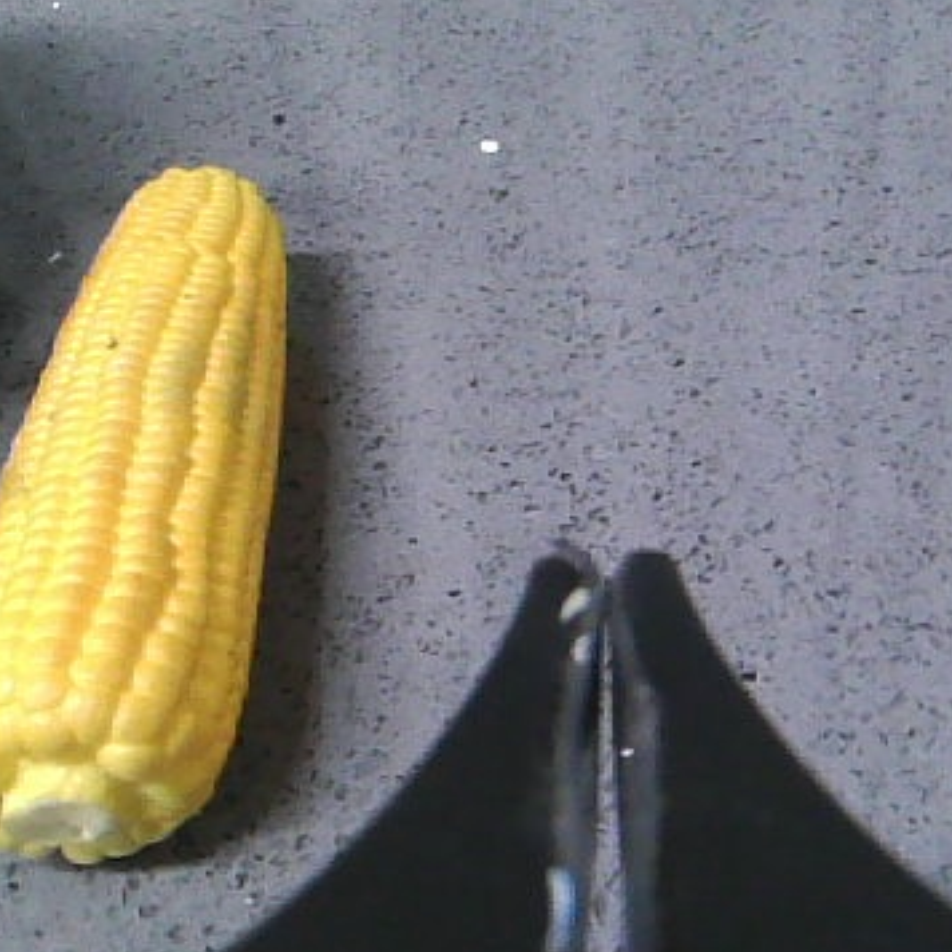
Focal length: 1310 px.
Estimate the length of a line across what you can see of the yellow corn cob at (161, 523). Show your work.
Physical size ≈ 4.7 cm
Opposite edges: (0, 481), (264, 550)
Size in the image = √((264 − 0)² + (550 − 481)²) = 273 px
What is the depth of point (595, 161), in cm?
37.2
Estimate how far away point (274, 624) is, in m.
0.259
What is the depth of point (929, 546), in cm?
26.5
